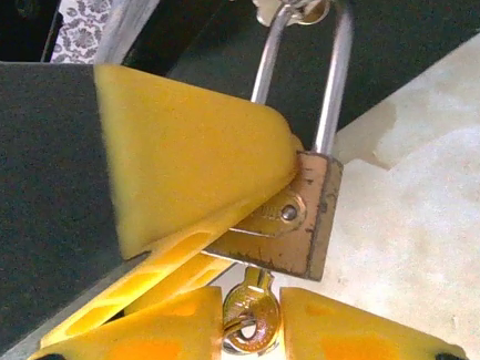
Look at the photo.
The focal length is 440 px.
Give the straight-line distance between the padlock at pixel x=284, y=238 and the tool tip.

Approximately 0.8 inches.

